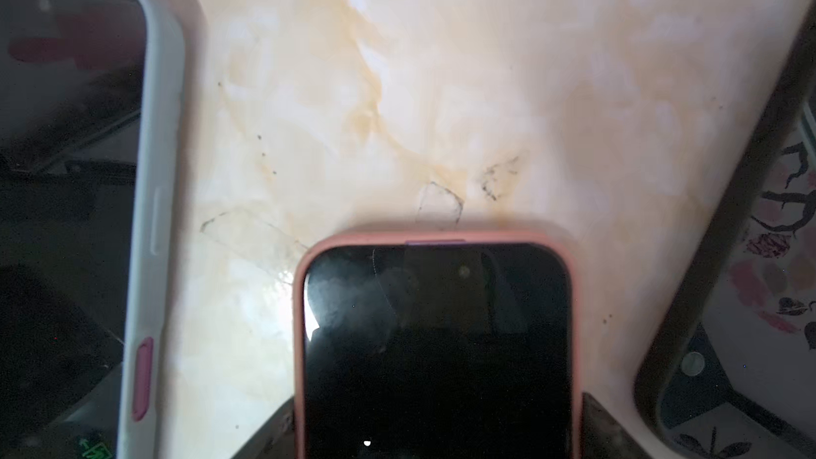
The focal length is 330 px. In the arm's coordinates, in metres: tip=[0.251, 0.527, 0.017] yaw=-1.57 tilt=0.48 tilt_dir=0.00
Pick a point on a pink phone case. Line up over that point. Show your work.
Pink phone case: pixel (443, 237)
Spot straight below the gripper: (434, 413)
Error right in the image ≈ 0.003 m
Error up in the image ≈ 0.047 m
Image right, in the arm's axes = (cos(yaw), sin(yaw)) = (cos(-1.57), sin(-1.57)) = (0.001, -1.000)
Image up, in the arm's axes = (-sin(yaw), cos(yaw)) = (1.000, 0.001)
Move = error right × image right + error up × image up = 0.003 × (0.001, -1.000) + 0.047 × (1.000, 0.001) = (0.047, -0.003) m
Goal = tip + move = (0.251, 0.527) + (0.047, -0.003) = (0.298, 0.524) m
Length of the move = √(0.047² + (-0.003)²) = 0.047 m
Lined up before the move (within 0.02 m)? 0.047 ≥ 0.02, so no
